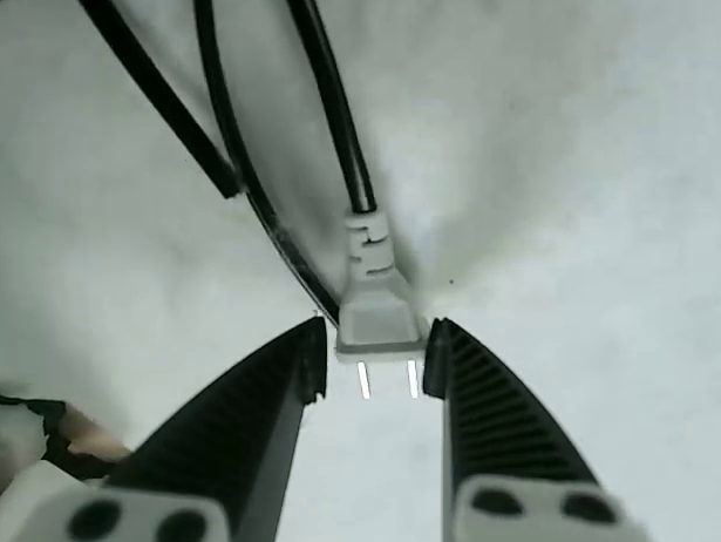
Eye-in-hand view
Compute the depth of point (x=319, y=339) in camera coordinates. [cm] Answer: 12.6
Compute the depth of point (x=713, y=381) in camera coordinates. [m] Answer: 0.137
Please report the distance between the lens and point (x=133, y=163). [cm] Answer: 13.1
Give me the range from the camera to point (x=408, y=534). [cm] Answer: 20.3
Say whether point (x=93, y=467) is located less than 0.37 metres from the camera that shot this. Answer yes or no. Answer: yes
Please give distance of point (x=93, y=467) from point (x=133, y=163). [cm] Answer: 14.6
